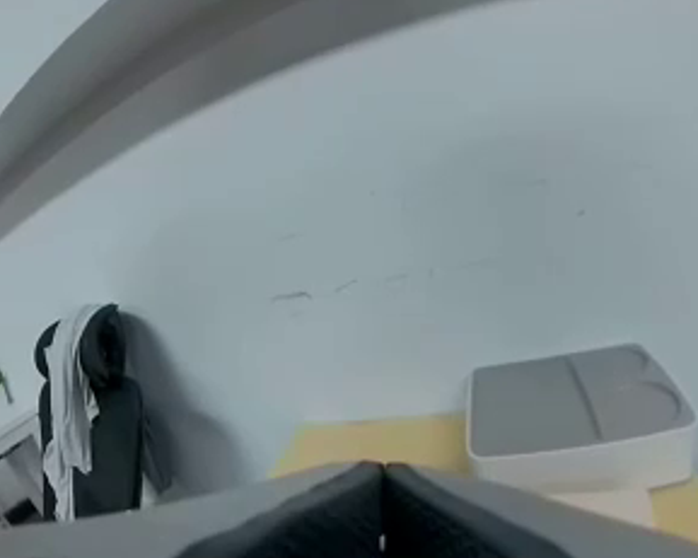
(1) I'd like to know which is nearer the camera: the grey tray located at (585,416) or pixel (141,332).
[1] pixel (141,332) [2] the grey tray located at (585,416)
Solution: [2]
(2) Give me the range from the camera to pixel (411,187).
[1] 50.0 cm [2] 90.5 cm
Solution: [1]
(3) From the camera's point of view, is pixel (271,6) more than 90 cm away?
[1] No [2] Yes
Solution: [1]
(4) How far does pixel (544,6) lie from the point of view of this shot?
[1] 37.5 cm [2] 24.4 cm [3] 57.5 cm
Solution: [1]
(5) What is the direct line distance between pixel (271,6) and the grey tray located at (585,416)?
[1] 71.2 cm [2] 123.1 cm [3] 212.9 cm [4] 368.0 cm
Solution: [1]
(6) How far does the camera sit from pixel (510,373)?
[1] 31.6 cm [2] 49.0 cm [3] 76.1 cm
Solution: [2]
